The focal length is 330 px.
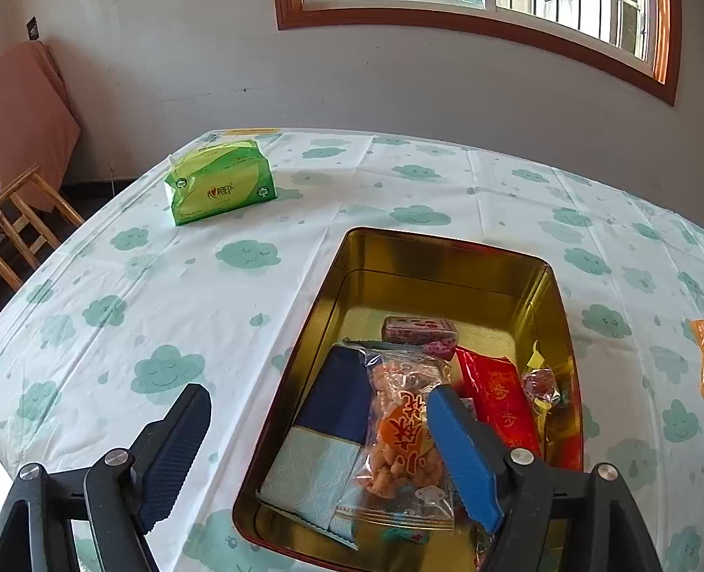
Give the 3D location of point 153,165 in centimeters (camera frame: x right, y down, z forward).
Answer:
(-108.7, -68.9, 154.1)

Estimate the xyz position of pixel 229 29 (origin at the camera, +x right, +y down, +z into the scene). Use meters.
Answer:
(-0.460, -1.055, 0.993)

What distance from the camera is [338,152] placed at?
1.688 feet

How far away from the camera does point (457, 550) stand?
5.65 inches

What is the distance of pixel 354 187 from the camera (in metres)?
0.424

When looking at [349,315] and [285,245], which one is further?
[285,245]

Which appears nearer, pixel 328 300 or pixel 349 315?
pixel 328 300

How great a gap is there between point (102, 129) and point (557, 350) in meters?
2.260

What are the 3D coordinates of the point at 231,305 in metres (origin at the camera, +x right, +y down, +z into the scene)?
(-0.106, 0.017, 0.281)

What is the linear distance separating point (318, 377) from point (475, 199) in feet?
1.081

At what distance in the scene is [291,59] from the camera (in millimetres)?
1058

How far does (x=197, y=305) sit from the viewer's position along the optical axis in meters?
0.281

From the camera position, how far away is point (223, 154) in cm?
36.6

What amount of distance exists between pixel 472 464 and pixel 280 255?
0.282 metres

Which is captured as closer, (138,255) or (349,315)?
(349,315)

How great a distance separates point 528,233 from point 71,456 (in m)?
0.509

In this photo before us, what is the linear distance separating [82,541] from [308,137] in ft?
2.135

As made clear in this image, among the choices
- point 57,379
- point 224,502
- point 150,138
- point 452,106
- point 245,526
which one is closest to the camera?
point 245,526

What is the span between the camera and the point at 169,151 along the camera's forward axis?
145.9 cm

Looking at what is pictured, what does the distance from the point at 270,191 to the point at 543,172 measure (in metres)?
0.457

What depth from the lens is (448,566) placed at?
5.37 inches

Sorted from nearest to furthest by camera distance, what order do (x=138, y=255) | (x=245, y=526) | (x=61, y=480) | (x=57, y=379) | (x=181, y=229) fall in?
(x=61, y=480) < (x=245, y=526) < (x=57, y=379) < (x=138, y=255) < (x=181, y=229)

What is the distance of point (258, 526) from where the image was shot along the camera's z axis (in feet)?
0.452
